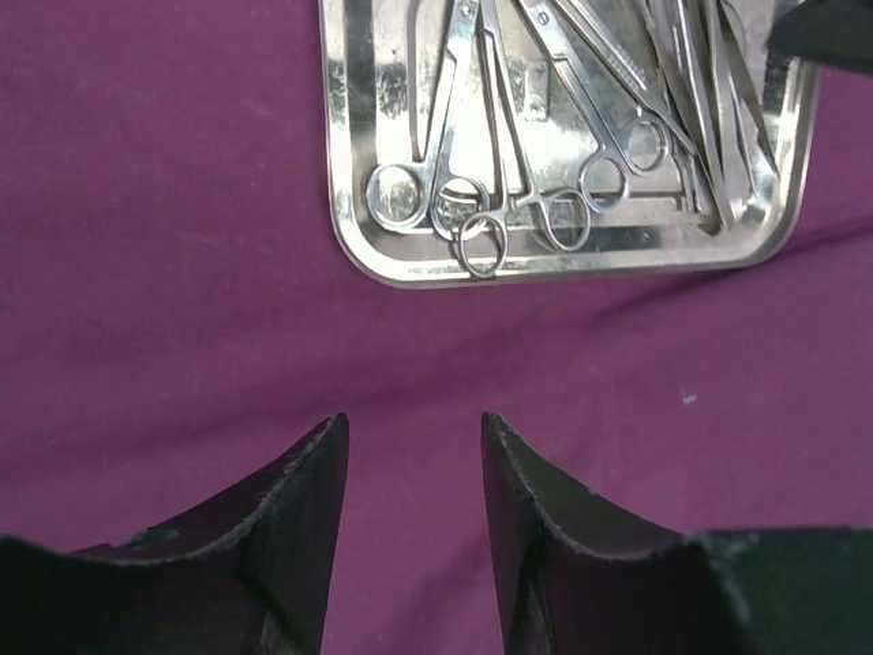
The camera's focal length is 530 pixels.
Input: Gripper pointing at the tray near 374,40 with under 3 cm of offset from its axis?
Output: nope
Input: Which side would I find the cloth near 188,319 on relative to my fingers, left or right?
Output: left
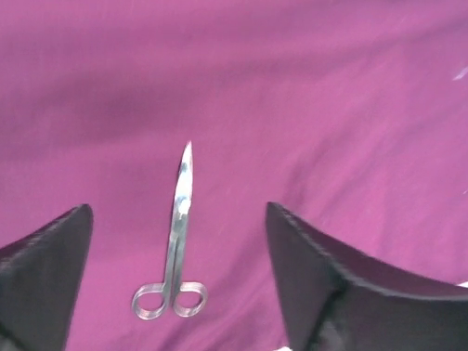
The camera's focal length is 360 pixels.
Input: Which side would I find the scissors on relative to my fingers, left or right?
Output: left
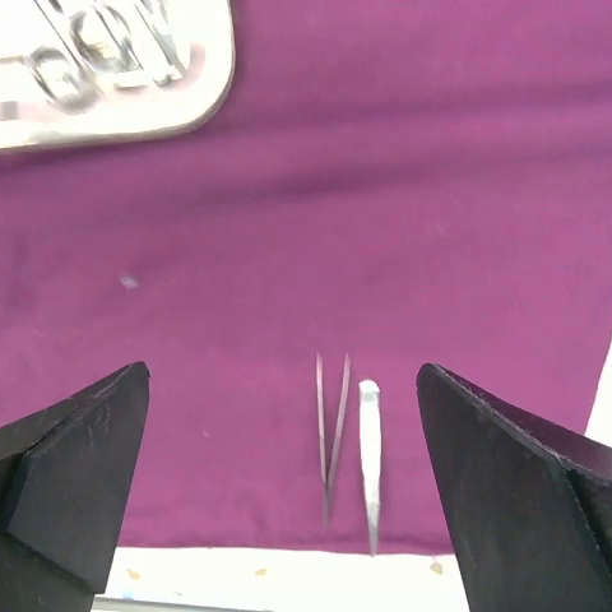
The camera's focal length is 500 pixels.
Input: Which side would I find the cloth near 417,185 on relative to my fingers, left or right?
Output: right
